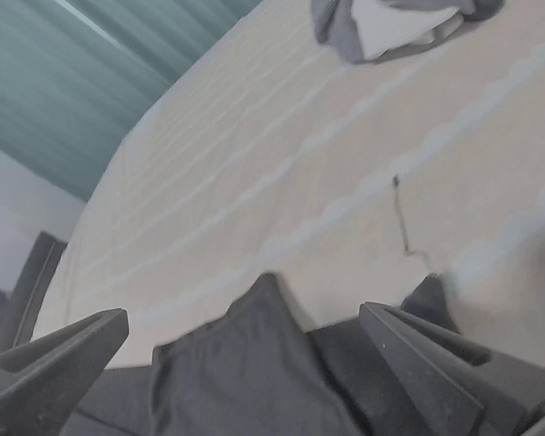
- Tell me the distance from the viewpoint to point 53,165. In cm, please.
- 171 cm
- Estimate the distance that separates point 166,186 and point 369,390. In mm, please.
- 407 mm
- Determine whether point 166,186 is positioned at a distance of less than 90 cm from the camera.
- yep
